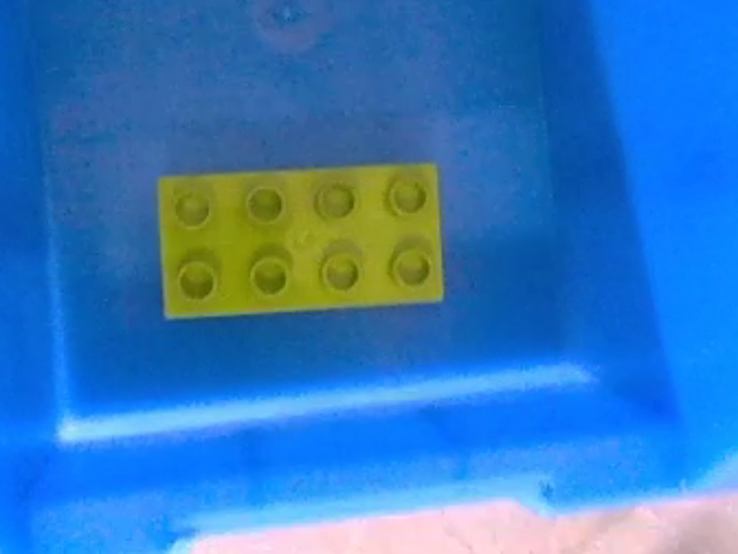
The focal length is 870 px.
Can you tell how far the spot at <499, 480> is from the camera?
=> roughly 169 mm
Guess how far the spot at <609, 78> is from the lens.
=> roughly 194 mm
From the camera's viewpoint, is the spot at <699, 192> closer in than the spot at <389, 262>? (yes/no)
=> yes
